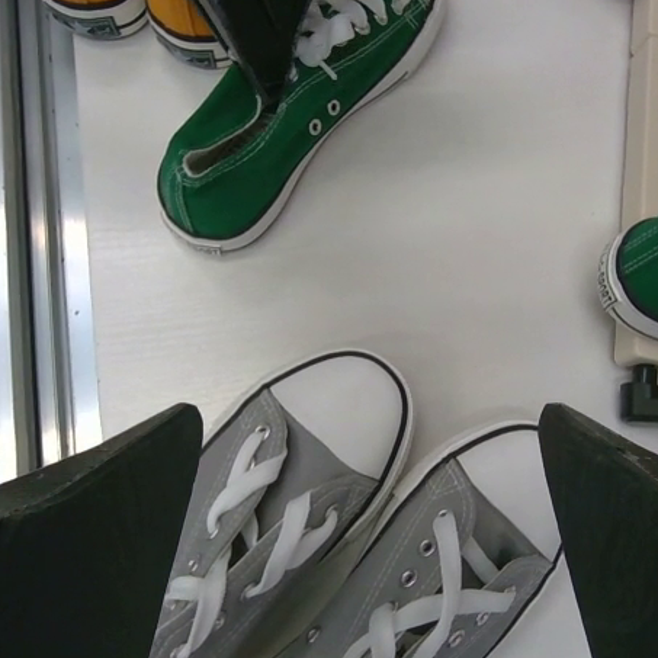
**Question:** How wide is the white toe cap @ x=346, y=400, for grasping purposes?
A. 10.2 centimeters
B. 1.8 centimeters
C. 3.2 centimeters
D. 5.7 centimeters
**Answer:** D. 5.7 centimeters

**Question:** How far off is the green shoe @ x=233, y=166 from the white toe cap @ x=346, y=400?
A. 12.9 centimeters
B. 8.3 centimeters
C. 5.4 centimeters
**Answer:** A. 12.9 centimeters

**Question:** How far is the grey shoe @ x=462, y=555 from where the picture was taken?
A. 3.0 centimeters
B. 12.5 centimeters
C. 25.5 centimeters
D. 6.1 centimeters
**Answer:** C. 25.5 centimeters

